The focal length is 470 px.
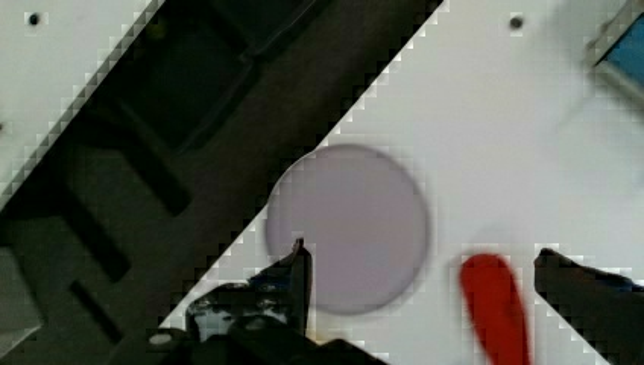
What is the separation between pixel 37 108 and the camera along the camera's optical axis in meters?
0.581

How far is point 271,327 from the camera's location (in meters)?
0.099

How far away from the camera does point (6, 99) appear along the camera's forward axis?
22.54 inches

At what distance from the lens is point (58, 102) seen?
58.2 cm

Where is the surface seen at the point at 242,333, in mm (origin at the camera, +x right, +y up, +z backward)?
(-18, -32, -97)

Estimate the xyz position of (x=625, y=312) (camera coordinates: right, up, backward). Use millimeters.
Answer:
(77, -35, -123)

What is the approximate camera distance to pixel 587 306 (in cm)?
14.0

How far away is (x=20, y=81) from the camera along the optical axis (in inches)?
22.56

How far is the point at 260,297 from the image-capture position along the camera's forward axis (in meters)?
0.117

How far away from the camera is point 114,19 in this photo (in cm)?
58.1

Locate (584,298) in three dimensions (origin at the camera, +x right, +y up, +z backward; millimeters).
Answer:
(77, -37, -142)

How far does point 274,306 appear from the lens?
11.2 cm
